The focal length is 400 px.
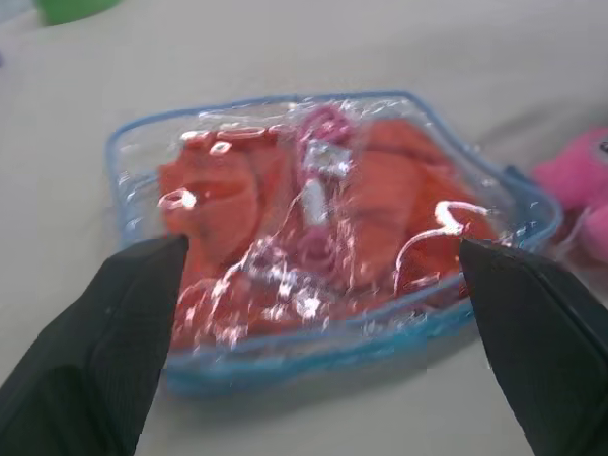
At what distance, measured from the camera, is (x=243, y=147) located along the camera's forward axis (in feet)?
0.90

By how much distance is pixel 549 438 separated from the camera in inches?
2.66

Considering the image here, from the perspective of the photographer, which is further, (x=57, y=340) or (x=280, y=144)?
(x=280, y=144)

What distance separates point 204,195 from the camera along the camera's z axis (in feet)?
0.81

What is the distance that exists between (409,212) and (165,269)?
17.8 centimetres

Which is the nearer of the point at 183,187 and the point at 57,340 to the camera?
the point at 57,340

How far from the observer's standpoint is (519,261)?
0.257 feet

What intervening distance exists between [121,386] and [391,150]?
244mm

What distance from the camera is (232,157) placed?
0.27 meters

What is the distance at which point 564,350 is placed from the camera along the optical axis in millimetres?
64

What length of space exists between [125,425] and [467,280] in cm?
8.0

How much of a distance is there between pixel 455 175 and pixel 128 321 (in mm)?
247

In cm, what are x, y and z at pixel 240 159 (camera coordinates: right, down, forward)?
(-4.2, -4.6, 26.7)

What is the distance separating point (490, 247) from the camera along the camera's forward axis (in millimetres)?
88

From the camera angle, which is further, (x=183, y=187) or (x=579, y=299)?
(x=183, y=187)

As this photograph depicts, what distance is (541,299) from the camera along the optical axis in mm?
70

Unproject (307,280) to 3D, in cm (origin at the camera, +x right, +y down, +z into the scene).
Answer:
(0.2, 2.7, 20.6)

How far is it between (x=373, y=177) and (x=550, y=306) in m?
0.19

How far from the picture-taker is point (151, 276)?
0.248 ft

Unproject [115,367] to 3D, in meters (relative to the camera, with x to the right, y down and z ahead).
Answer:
(-0.029, 0.022, 0.061)
